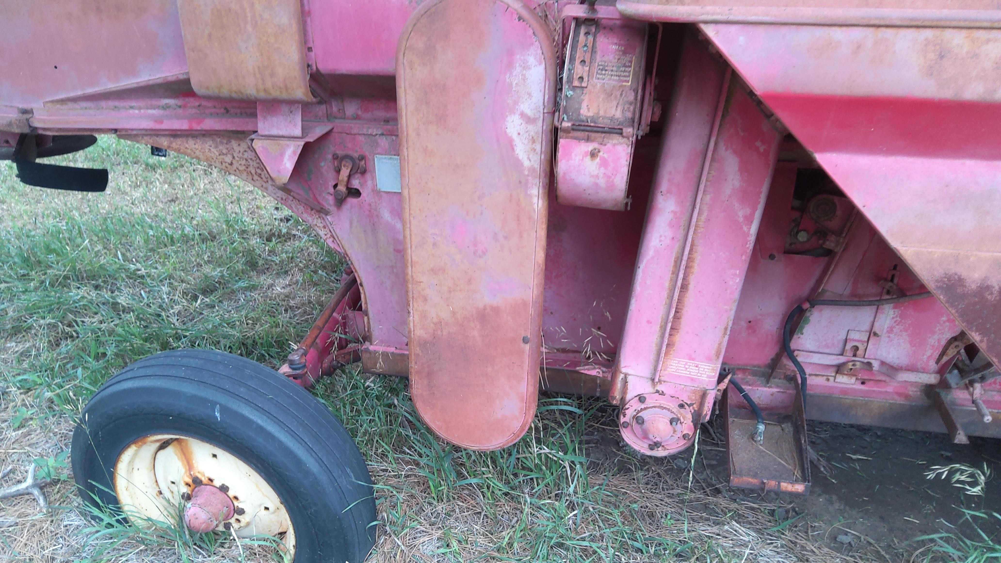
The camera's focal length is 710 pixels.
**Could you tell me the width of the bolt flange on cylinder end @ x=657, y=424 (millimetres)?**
Best guess: 164 mm.

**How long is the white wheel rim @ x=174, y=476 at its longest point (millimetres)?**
I'd put the white wheel rim @ x=174, y=476 at 431 mm.

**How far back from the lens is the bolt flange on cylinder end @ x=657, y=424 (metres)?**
About 1.536 m.

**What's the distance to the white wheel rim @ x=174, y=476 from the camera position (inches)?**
Around 66.4 in.

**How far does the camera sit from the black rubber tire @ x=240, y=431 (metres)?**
Its depth is about 1.498 m.

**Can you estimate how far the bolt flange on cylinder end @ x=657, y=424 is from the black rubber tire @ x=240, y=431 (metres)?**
Best guess: 0.887 m.

